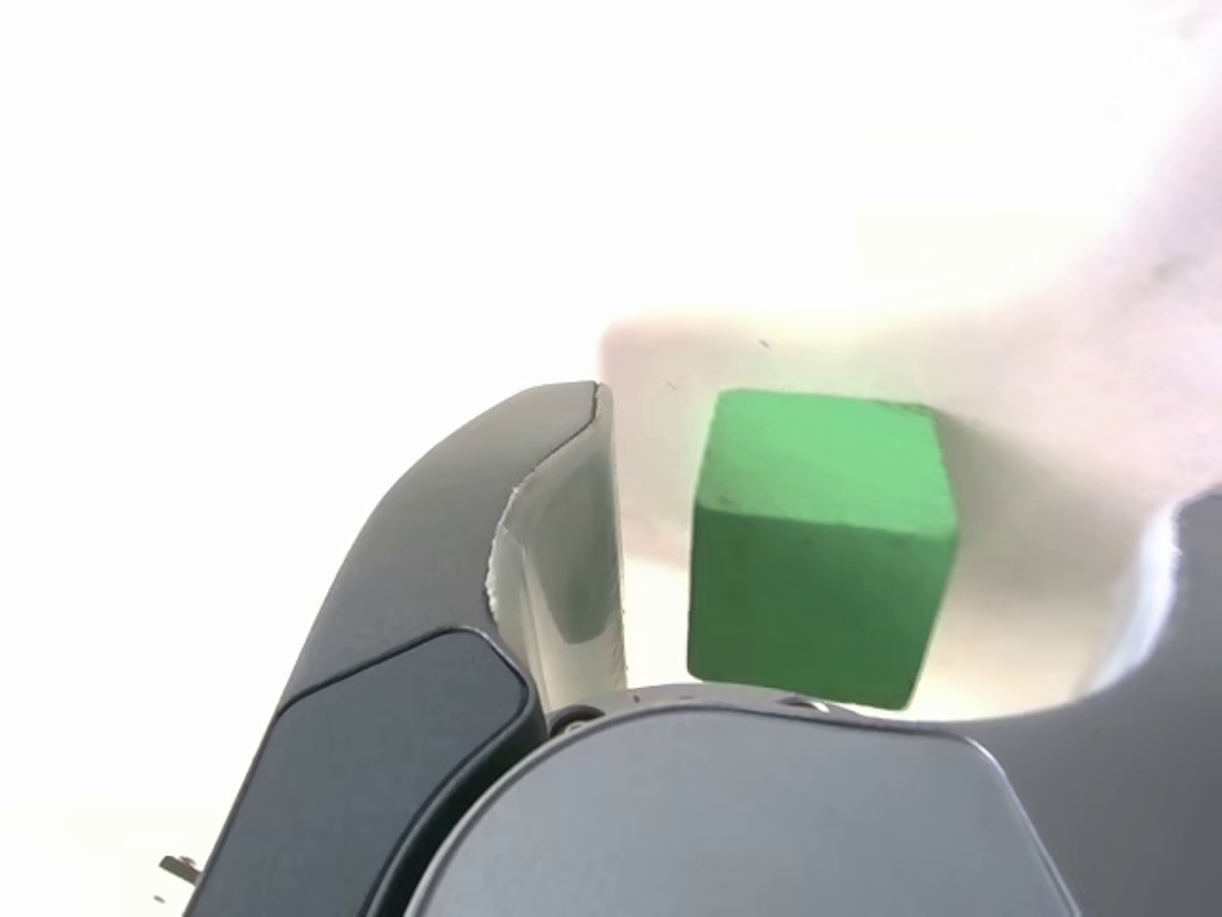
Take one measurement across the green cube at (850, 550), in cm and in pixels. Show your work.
True span ≈ 3.7 cm
Edges: (694, 531), (951, 563)
Span in pixels = √((951 - 694)² + (563 - 531)²) = 259 px
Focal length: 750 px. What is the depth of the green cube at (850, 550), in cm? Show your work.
Distance = focal length · true span / span in pixels = 750 · 3.7 / 259 = 10.7 cm
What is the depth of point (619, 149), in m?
0.128
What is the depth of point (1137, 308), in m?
0.123
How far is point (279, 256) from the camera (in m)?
0.156
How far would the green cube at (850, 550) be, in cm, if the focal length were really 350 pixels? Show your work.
Distance = focal length · true span / span in pixels = 350 · 3.7 / 259 = 5.0 cm
